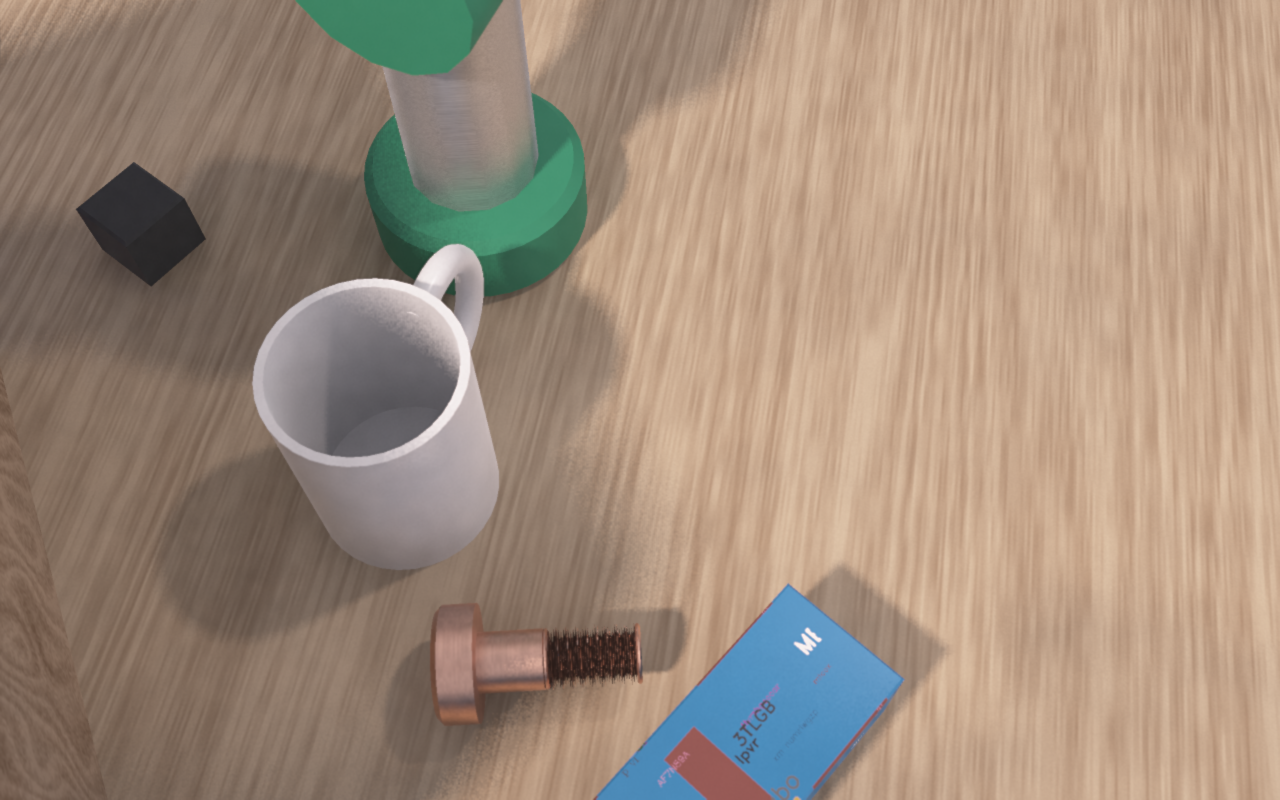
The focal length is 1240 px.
Query: How far does the camera sit from the bolt at pixel (516, 661) in millimeters?
Result: 388 mm.
Query: What distance is the cube at pixel (142, 223) from the camera at in millimeters?
Result: 468 mm or so.
Query: Estimate the camera's range to the mug at pixel (379, 399). [millimeters]
Result: Estimated at 449 mm.
Query: How far back from the lens is the spot at (582, 97) in millimeters?
Result: 534 mm or so.
Query: What's the depth of the spot at (458, 528) in this frame in millimeters?
Result: I'd say 421 mm.
